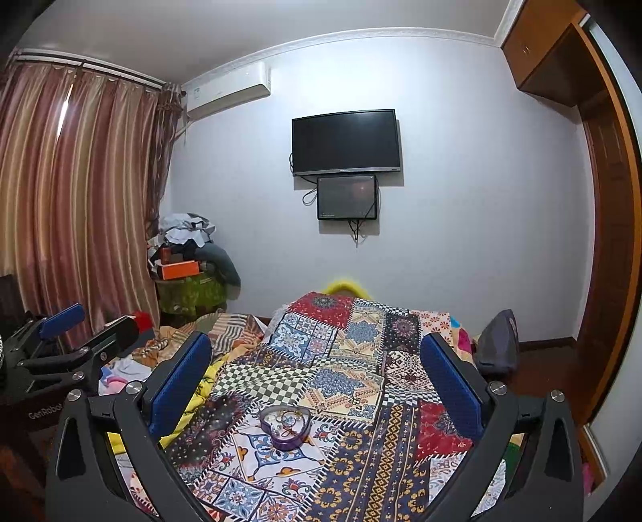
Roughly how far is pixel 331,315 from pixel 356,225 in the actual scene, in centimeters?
~84.6 cm
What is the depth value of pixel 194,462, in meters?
Pixel 194,462 sits about 0.315 m away.
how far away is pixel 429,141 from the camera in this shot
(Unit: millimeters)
About 1370 mm from the camera.
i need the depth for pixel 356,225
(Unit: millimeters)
Its depth is about 1641 mm.
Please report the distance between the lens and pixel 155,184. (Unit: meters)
About 1.867 m from the camera.
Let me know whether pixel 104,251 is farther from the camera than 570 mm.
Yes
